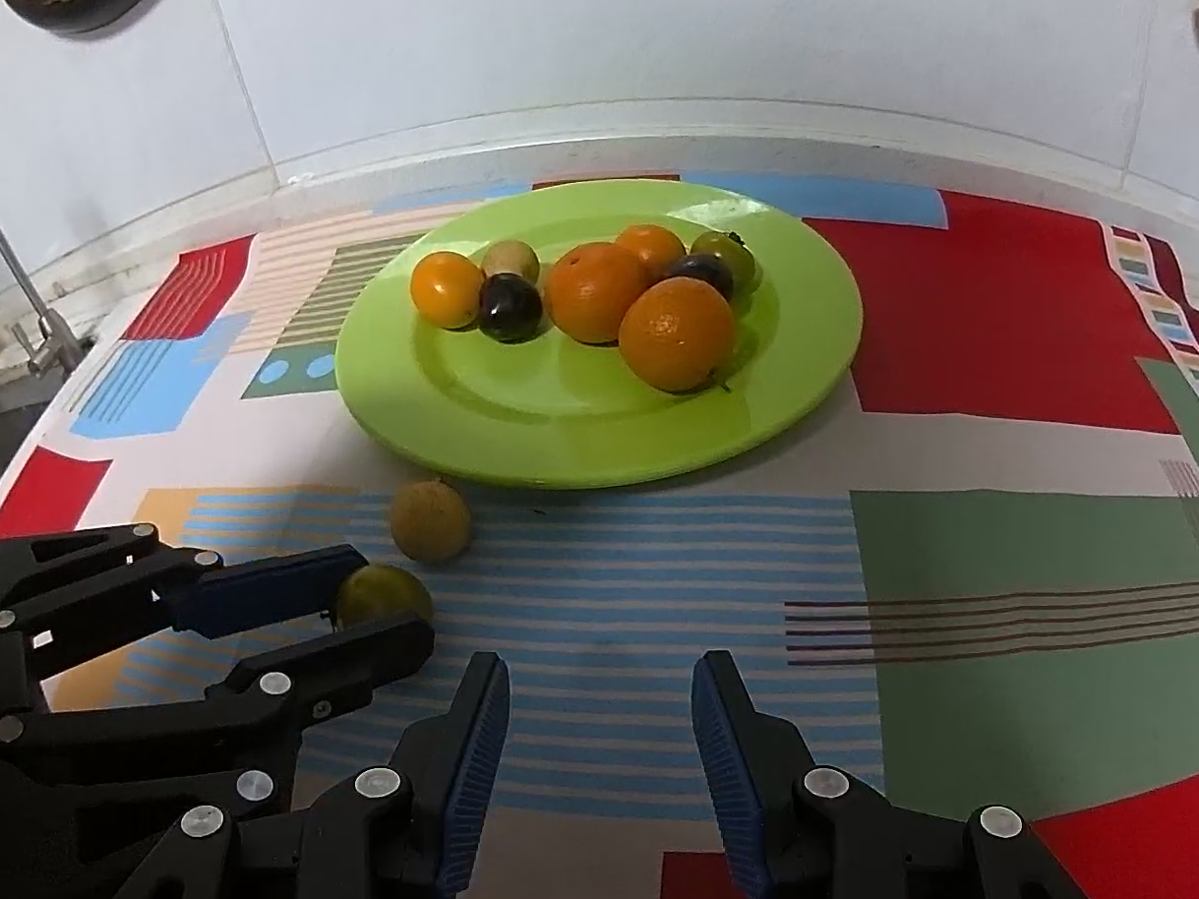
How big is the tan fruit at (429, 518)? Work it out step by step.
Physical size ≈ 2.6 cm
Opposite edges: (426, 480), (433, 566)
Size in the image = √((433 - 426)² + (566 - 480)²) = 86 px
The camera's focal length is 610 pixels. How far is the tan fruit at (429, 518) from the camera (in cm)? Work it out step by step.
Distance = focal length × physical size / size in the image = 610 × 2.6 / 86 = 18.4 cm
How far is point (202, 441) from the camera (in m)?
0.242
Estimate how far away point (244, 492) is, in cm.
21.6
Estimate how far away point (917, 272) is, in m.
0.258
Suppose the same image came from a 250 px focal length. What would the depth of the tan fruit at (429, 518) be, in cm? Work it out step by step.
Distance = focal length × physical size / size in the image = 250 × 2.6 / 86 = 7.6 cm
